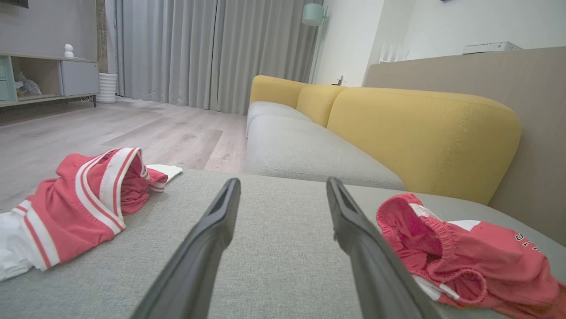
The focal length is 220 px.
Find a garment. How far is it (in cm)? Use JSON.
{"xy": [478, 267], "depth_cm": 23.4}
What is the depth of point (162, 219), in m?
0.295
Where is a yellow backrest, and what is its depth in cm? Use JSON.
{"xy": [443, 136], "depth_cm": 72.1}
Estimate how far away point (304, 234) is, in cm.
31.3
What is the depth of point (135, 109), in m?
2.655
